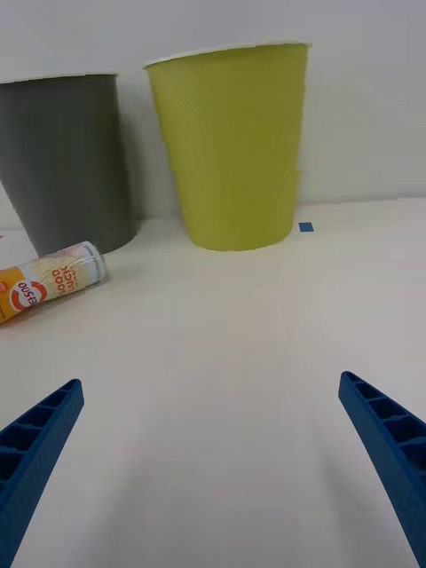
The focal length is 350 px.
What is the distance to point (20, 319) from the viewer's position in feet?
1.232

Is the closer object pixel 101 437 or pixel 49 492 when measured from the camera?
pixel 49 492

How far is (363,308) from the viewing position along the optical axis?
32.5 centimetres

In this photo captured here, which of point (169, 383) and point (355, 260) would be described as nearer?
point (169, 383)

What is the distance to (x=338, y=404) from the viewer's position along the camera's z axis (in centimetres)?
23.5

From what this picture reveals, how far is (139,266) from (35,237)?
0.547 feet

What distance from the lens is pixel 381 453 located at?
0.115 metres

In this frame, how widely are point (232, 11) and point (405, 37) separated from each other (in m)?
0.238

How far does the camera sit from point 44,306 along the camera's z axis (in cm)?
39.5

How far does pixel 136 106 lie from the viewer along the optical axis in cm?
53.8

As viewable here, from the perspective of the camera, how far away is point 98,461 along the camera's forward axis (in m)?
0.217

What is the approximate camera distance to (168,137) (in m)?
0.429

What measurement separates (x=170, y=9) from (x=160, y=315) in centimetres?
42.3

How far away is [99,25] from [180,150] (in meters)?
0.245

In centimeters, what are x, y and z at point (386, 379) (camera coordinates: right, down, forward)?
(12.6, 6.8, 24.9)

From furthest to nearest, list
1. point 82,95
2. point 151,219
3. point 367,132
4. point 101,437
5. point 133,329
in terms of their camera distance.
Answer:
point 151,219 → point 367,132 → point 82,95 → point 133,329 → point 101,437

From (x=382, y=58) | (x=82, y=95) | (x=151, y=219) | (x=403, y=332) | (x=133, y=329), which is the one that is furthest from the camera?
(x=151, y=219)

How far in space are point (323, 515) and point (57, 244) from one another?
0.451m

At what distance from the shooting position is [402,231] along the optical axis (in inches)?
18.37

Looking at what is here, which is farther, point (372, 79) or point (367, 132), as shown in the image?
point (367, 132)

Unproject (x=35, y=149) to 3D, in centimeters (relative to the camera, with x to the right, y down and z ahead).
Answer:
(-21.2, -16.3, 41.6)

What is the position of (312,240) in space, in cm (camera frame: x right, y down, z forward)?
(13.6, -5.9, 47.0)

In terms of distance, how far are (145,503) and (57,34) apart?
1.963 feet
